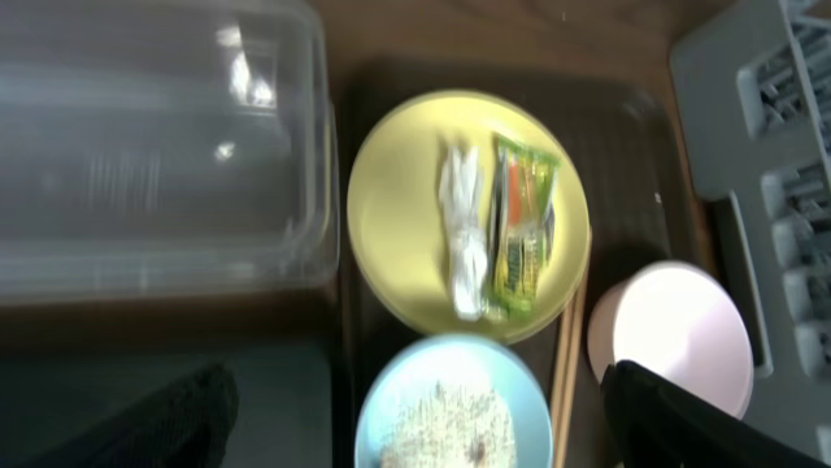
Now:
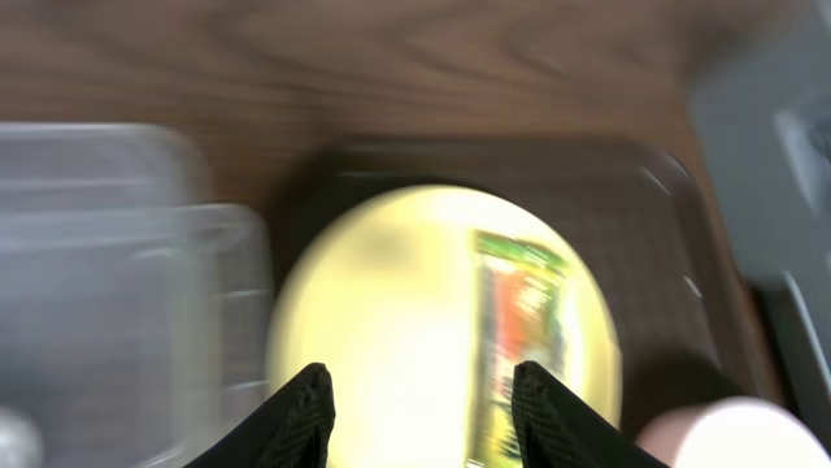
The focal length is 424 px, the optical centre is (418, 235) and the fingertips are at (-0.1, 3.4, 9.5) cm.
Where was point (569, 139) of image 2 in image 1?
[570, 76]
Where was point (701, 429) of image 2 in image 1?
[638, 286]
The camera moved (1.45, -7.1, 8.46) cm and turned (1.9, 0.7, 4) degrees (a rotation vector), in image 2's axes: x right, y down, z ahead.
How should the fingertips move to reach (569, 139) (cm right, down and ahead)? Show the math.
Same point in image 1: (570, 76)
Lens distortion: small
Corrected for the turn = (570, 76) rotated by (-1.9, -0.7, -4) degrees = (552, 83)
Parallax in y = 83 - 139 = -56 px
Pixels from centre = 83 - 235 = -152 px
Depth = (focal length · move down - pixels from centre · move ahead) / parallax = (424 · (-7.1) - (-152) · 8.46) / (-56) = (-3010.4 - (-1285.92)) / (-56) = -1724.48 / (-56) = 30.8 cm
Right of the camera = (x - centre x) · depth / focal length = (569 - 418) · 30.8 / 424 = 11.0 cm
Down from the camera = (y - centre y) · depth / focal length = (139 - 235) · 30.8 / 424 = -7.0 cm
Offset = (right, down, depth) - fingertips = (11.0, -7.0, 30.8) - (-0.1, 3.4, 9.5) = (11.1, -10.4, 21.3) cm
Is that point where the fingertips would close? no
